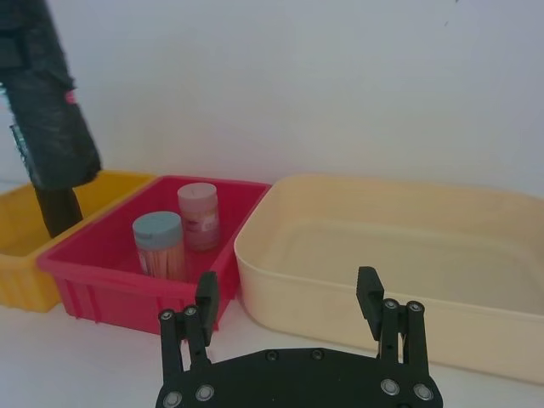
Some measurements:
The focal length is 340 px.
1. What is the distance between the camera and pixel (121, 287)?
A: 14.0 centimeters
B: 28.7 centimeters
B
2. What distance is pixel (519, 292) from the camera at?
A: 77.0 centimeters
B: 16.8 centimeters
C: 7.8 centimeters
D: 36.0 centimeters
D
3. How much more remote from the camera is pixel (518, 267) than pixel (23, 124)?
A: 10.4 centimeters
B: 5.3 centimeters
A
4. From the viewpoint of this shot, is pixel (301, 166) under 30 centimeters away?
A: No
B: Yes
A
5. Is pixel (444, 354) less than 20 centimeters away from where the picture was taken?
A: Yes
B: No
B
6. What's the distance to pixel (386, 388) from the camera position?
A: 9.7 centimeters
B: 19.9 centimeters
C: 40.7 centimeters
A
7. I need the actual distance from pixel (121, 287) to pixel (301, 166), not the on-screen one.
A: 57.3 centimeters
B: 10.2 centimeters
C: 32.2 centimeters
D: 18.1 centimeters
C
